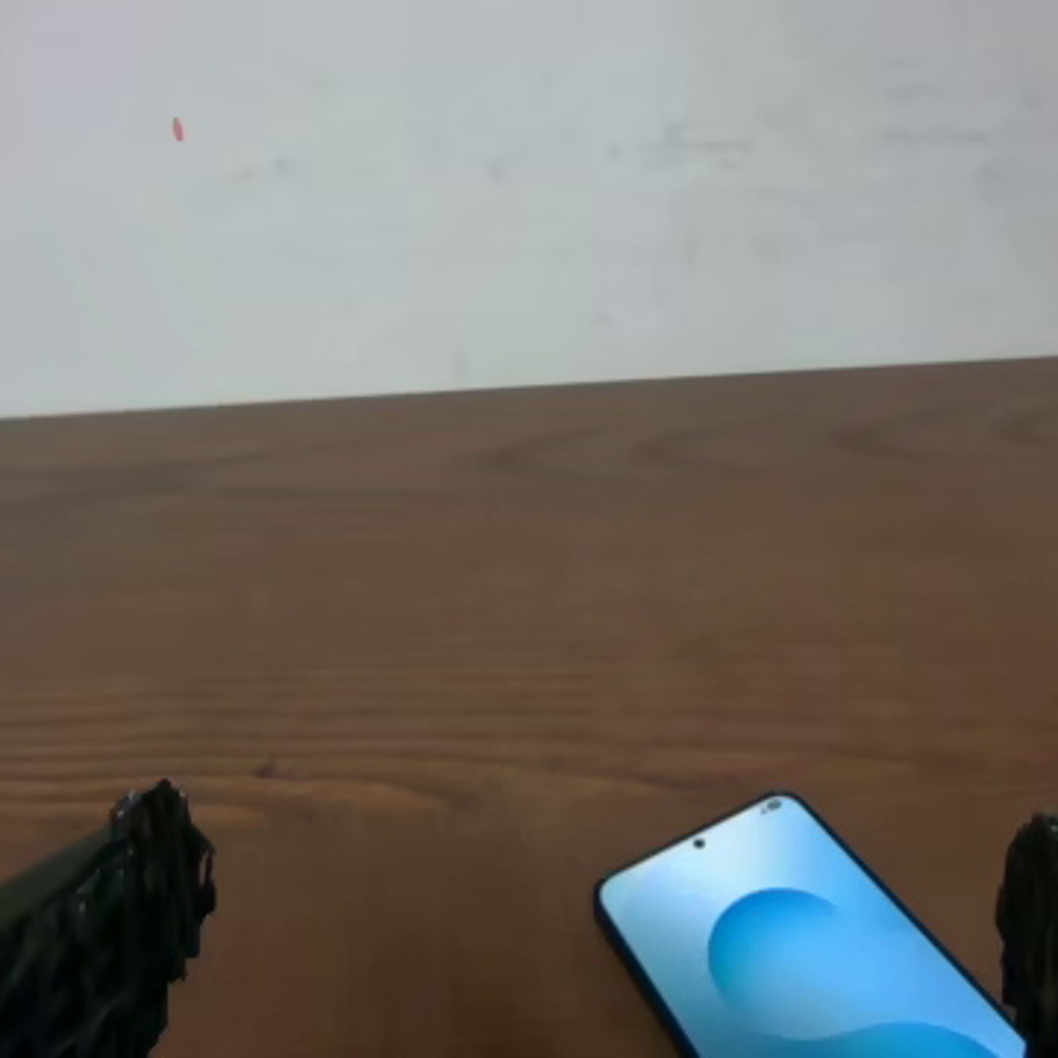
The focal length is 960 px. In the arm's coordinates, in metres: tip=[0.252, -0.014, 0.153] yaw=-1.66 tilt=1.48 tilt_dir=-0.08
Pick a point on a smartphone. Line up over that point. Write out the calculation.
Smartphone: at (786, 965)
Going straight down, the gripper lands: below the image
Error right in the image ≈ 0.043 m
Error up in the image ≈ 0.093 m
Image right, in the arm's axes = (cos(yaw), sin(yaw)) = (cos(-1.66), sin(-1.66)) = (-0.089, -0.996)
Image up, in the arm's axes = (-sin(yaw), cos(yaw)) = (0.996, -0.089)
Move = error right × image right + error up × image up = 0.043 × (-0.089, -0.996) + 0.093 × (0.996, -0.089) = (0.089, -0.051) m
Goal = tip + move = (0.252, -0.014) + (0.089, -0.051) = (0.341, -0.065) m
Distance to move = √(0.089² + (-0.051)²) = 0.103 m
Lined up before the move (within 0.02 m)? 0.103 ≥ 0.02, so no
